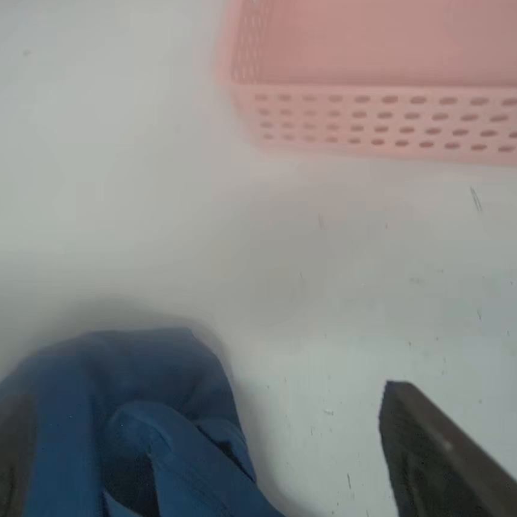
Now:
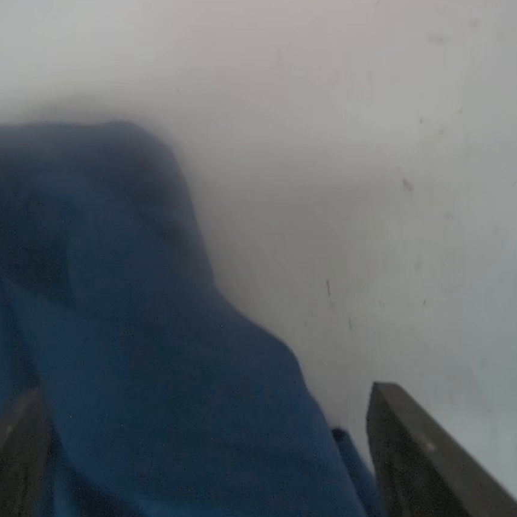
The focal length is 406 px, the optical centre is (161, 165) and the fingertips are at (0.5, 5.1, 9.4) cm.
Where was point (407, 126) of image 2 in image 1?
[396, 346]
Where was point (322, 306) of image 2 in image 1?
[344, 498]
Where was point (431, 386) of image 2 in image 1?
out of view
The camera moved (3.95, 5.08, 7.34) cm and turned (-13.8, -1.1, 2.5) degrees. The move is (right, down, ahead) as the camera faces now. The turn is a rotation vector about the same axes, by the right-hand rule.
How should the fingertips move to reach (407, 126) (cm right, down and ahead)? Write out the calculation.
Match in image 1: (396, 346)
Lens distortion: small, but non-square pixels can throw off triangulation
Depth ≈ 17.5 cm
Right of the camera = (x - centre x) · depth / focal length = (407 - 161) · 17.5 / 406 = 10.6 cm
Down from the camera = (y - centre y) · depth / focal length = (126 - 165) · 17.5 / 406 = -1.7 cm
From the fingertips = (right, down, depth) - fingertips = (10.6, -1.7, 17.5) - (0.5, 5.1, 9.4) = (10.1, -6.8, 8.1) cm
Between the fingers? no
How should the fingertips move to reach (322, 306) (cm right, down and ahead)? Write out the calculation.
Match in image 1: (344, 498)
Lens distortion: small, but non-square pixels can throw off triangulation
Depth ≈ 16.8 cm
Right of the camera ≈ 6.6 cm
Down from the camera ≈ 5.4 cm
From the fingertips = (right, down, depth) - fingertips = (6.6, 5.4, 16.8) - (0.5, 5.1, 9.4) = (6.1, 0.3, 7.4) cm
Between the fingers? no
